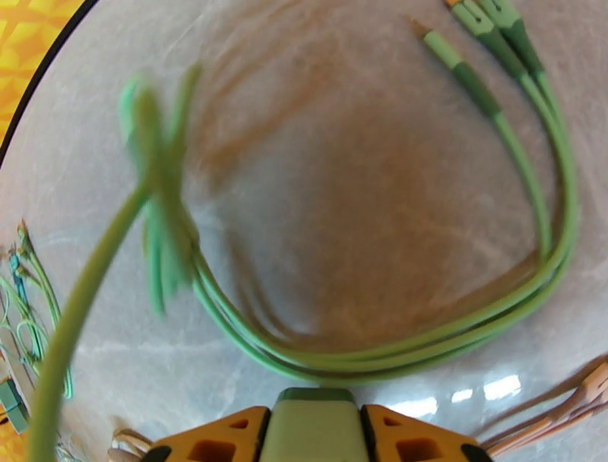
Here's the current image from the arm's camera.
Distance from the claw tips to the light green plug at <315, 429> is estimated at 13 millimeters.
